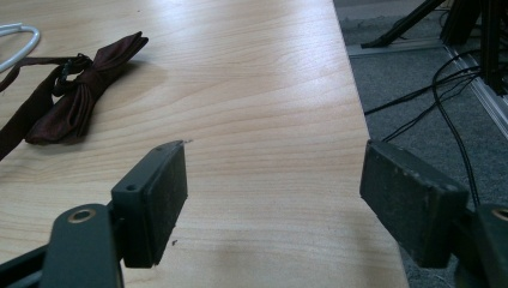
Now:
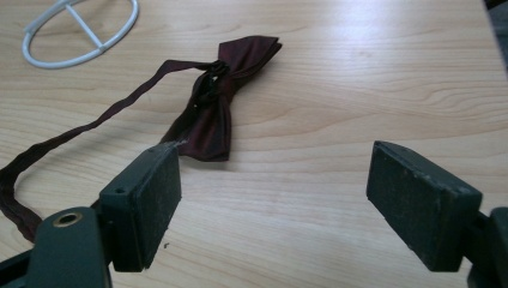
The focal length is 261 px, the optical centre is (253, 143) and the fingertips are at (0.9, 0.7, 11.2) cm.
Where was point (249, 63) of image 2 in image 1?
[117, 57]
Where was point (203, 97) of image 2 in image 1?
[55, 85]
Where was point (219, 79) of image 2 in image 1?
[83, 72]
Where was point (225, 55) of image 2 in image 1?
[99, 55]
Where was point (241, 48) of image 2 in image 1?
[112, 46]
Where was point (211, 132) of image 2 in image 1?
[68, 117]
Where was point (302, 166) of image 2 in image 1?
[153, 133]
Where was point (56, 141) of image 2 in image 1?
out of view
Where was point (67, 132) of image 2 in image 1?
out of view
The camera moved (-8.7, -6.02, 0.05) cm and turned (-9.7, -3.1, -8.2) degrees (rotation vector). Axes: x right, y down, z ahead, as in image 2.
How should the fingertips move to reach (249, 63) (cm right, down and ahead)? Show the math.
Same point in image 1: (117, 57)
Lens distortion: small
Corrected for the turn = (117, 57) rotated by (9.7, 3.1, 8.2) degrees = (142, -11)
Parallax in x = 142 - 249 = -107 px
Pixels from centre = 142 - 253 = -111 px
Depth = (focal length · move right - pixels from centre · move ahead) / parallax = (261 · (-8.7) - (-111) · 0.05) / (-107) = (-2270.7 - (-5.55)) / (-107) = -2265.15 / (-107) = 21.2 cm
Right of the camera = (x - centre x) · depth / focal length = (249 - 253) · 21.2 / 261 = -0.3 cm
Down from the camera = (y - centre y) · depth / focal length = (63 - 143) · 21.2 / 261 = -6.5 cm
Offset = (right, down, depth) - fingertips = (-0.3, -6.5, 21.2) - (0.9, 0.7, 11.2) = (-1.2, -7.2, 10.0) cm
Between the fingers? no
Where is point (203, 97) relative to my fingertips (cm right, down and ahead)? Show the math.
Same point in image 1: (55, 85)
Lens distortion: small
Corrected for the turn = (55, 85) rotated by (9.7, 3.1, 8.2) degrees = (79, 12)
Parallax in x = 79 - 203 = -124 px
Pixels from centre = 79 - 253 = -174 px
Depth = (focal length · move right - pixels from centre · move ahead) / parallax = (261 · (-8.7) - (-174) · 0.05) / (-124) = (-2270.7 - (-8.7)) / (-124) = -2262 / (-124) = 18.2 cm
Right of the camera = (x - centre x) · depth / focal length = (203 - 253) · 18.2 / 261 = -3.5 cm
Down from the camera = (y - centre y) · depth / focal length = (97 - 143) · 18.2 / 261 = -3.2 cm
Offset = (right, down, depth) - fingertips = (-3.5, -3.2, 18.2) - (0.9, 0.7, 11.2) = (-4.4, -3.9, 7.0) cm
Between the fingers? no
